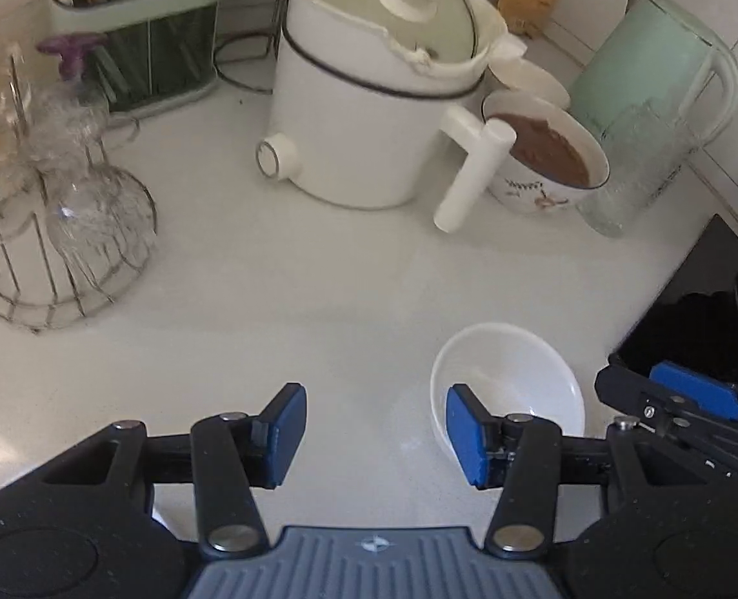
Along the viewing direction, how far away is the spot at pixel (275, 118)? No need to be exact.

39 centimetres

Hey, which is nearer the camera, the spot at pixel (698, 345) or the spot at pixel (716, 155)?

The spot at pixel (698, 345)

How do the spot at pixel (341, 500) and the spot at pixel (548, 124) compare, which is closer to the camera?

The spot at pixel (341, 500)

